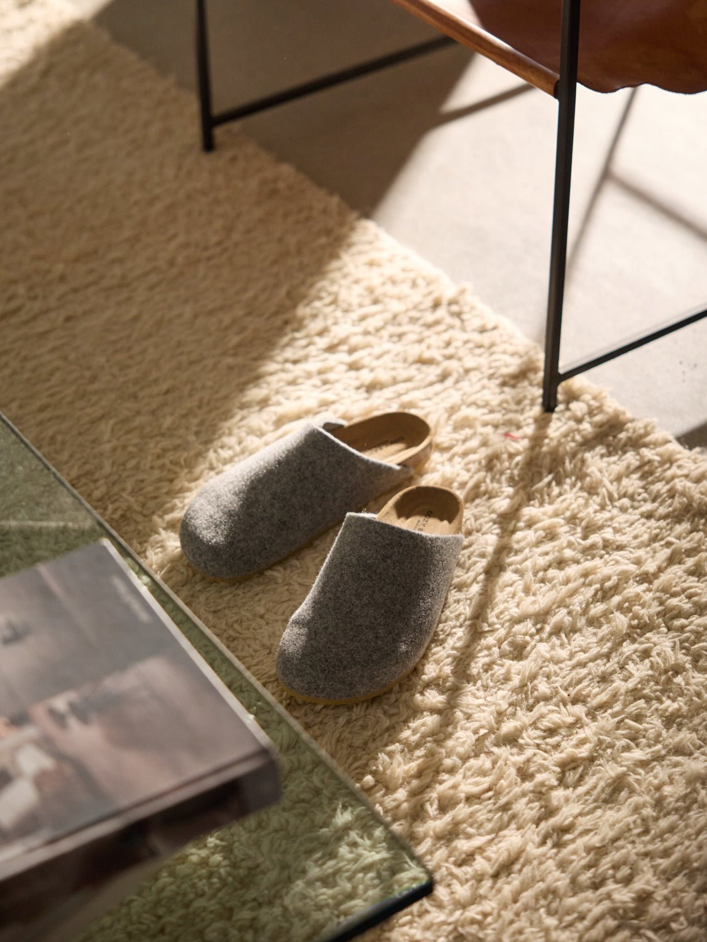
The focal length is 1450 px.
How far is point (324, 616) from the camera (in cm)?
125.2
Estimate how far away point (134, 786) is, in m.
0.994
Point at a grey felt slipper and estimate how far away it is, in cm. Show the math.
Pixel: (298, 491)
Endpoints: (185, 551), (426, 423)
Span in the image = √((426 − 185)² + (551 − 423)²) = 273 px
Real span ≈ 25.5 cm
Depth = focal length × real span ÷ span in the image = 1450 × 25.5 ÷ 273 = 135.4 cm
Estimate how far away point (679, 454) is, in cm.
141.9
